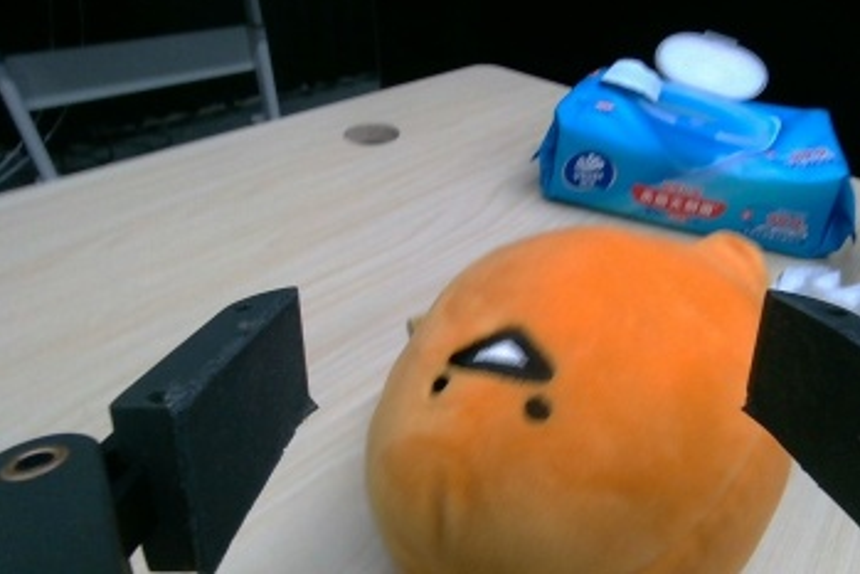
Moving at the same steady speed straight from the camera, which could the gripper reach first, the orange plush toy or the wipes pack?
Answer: the orange plush toy
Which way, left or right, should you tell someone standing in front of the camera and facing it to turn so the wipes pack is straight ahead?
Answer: left
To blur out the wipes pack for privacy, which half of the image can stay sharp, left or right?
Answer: left
